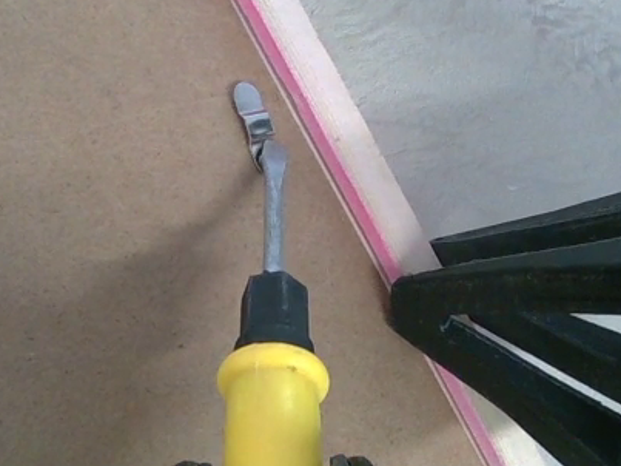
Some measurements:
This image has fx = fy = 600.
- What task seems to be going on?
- working on a metal clip with a tool
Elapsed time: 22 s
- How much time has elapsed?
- 22 s
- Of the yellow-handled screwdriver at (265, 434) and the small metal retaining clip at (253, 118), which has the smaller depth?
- the yellow-handled screwdriver
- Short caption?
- Close-up of a tool on brown board
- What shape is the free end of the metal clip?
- rounded
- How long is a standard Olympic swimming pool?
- A standard Olympic swimming pool is 50 metres long.
